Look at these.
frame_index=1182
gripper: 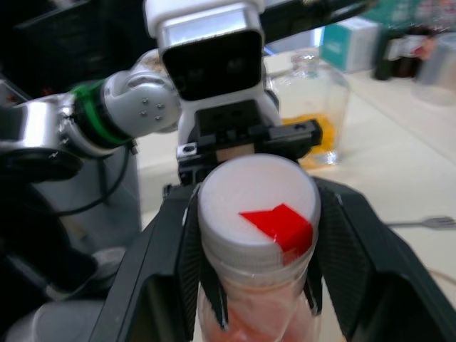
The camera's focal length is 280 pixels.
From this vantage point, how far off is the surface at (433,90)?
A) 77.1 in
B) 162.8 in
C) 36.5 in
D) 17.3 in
D) 17.3 in
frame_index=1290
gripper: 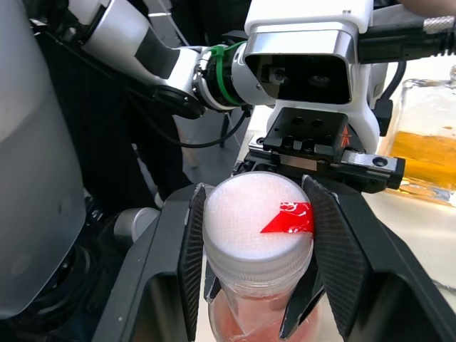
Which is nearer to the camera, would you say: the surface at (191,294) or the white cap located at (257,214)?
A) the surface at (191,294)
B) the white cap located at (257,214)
A) the surface at (191,294)
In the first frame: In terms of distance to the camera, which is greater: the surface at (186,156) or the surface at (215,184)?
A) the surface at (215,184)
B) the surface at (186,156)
B) the surface at (186,156)
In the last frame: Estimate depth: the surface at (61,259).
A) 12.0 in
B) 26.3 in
A) 12.0 in
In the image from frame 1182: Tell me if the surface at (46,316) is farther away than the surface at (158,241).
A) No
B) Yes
B) Yes
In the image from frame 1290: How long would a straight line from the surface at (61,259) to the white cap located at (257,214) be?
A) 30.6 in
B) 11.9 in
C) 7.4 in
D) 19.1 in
B) 11.9 in
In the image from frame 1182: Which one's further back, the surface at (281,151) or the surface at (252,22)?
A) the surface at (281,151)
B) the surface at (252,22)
A) the surface at (281,151)
